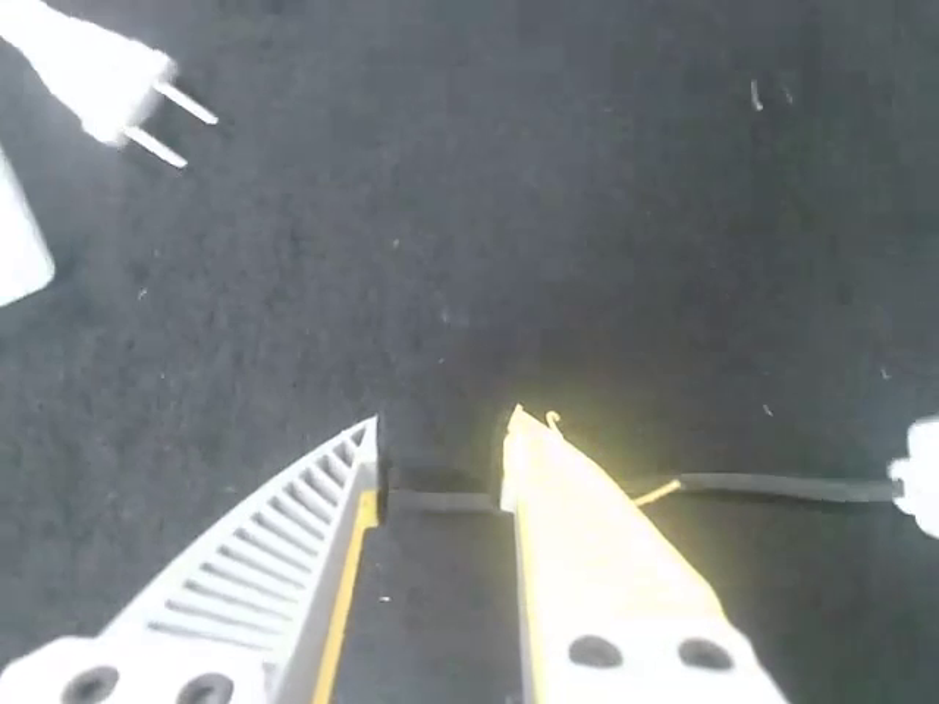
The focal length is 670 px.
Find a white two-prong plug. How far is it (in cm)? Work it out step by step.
Position in the image: (109, 77)
Edge pixels: (82, 124), (119, 35)
Apparent span = sqrt((119 - 82)^2 + (124 - 35)^2) = 96 px
Physical span ≈ 2.3 cm
Depth = focal length * physical span / apparent span = 670 * 2.3 / 96 = 16.1 cm
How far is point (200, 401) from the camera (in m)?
0.158
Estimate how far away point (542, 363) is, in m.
0.163
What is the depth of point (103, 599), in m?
0.155
